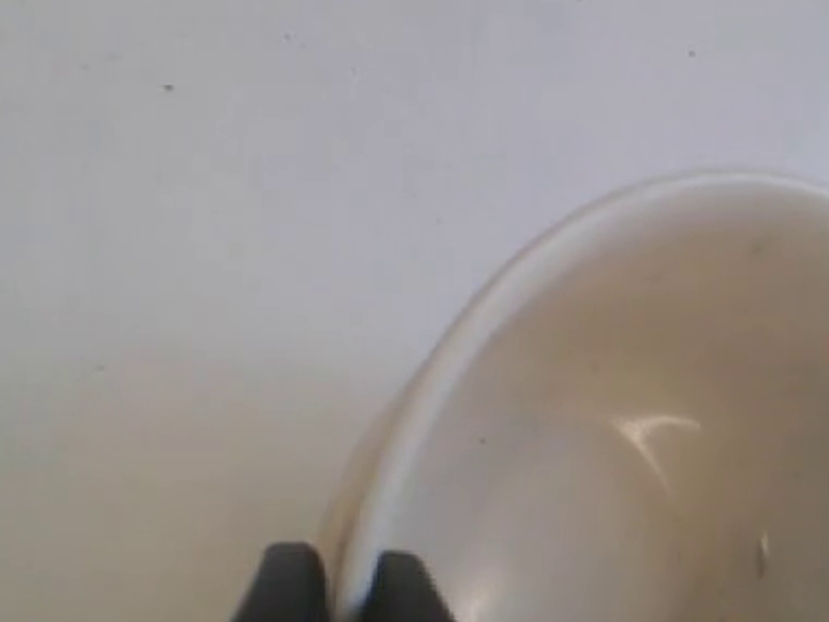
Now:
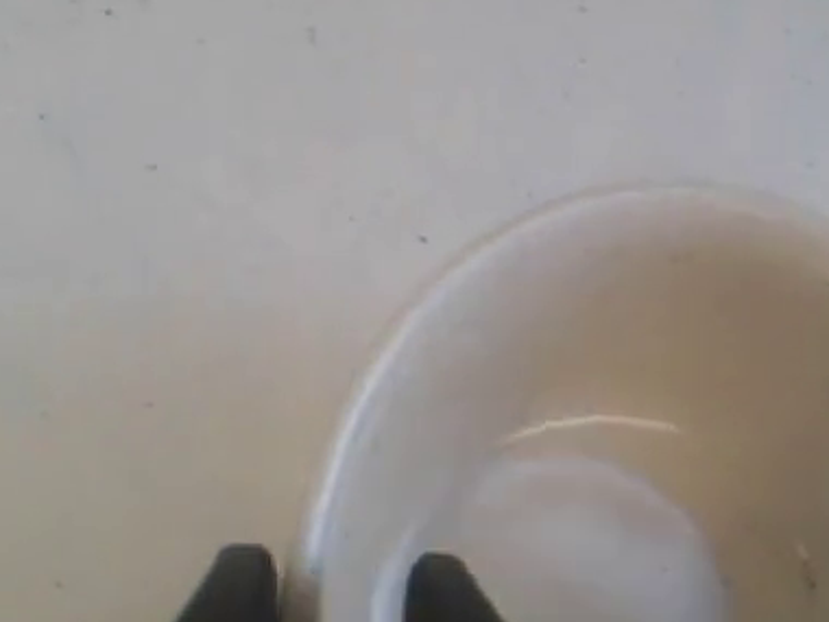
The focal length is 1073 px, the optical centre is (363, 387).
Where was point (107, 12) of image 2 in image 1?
out of view
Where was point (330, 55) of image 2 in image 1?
out of view
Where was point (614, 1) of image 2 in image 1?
out of view
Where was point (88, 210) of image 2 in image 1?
out of view
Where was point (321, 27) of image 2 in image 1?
out of view
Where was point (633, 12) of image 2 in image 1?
out of view
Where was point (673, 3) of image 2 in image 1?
out of view
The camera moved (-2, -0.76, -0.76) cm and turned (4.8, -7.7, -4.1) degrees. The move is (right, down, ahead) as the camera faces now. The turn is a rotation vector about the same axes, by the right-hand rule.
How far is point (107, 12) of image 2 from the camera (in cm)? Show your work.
In image 1: out of view, so can't triangulate
Depth ≈ 21.0 cm
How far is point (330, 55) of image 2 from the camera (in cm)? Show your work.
In image 1: out of view, so can't triangulate
Depth ≈ 21.5 cm
